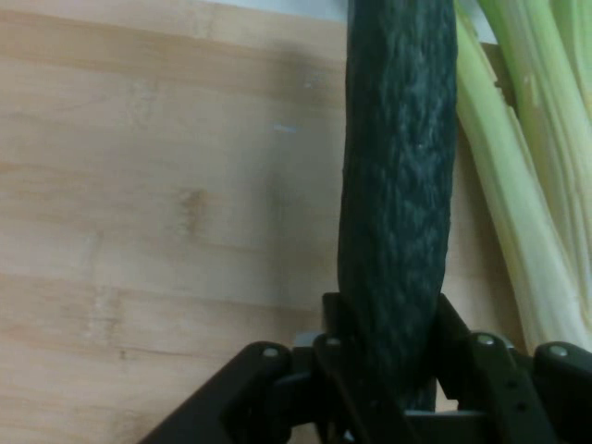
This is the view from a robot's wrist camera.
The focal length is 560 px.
How far into the scene is the cucumber seen at (398, 203), counting from the camera? I need it in cm.
14.9 centimeters
So is point (30, 258) further from the camera than 40 centimeters, would you say? Reply YES or NO.
NO
I want to know how far point (92, 320) is from the cucumber seen at (398, 203). I need it in cm.
14.9 centimeters
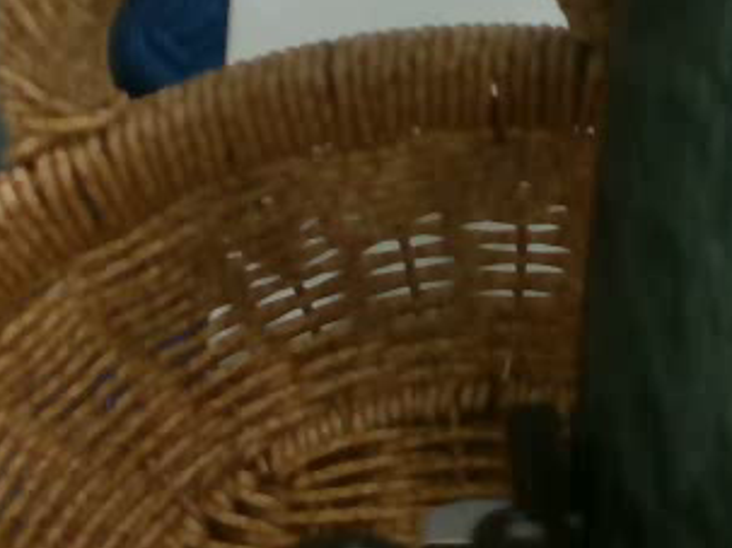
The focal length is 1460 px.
How far into the scene is the basket seen at (167, 440), counting from the camera? I need it in cm.
29.1 centimeters
So is point (433, 370) further from the camera than 20 centimeters, would you say? Reply YES or NO.
YES
I want to know how far point (339, 353) is from point (339, 500). I need it in cm.
3.1 centimeters
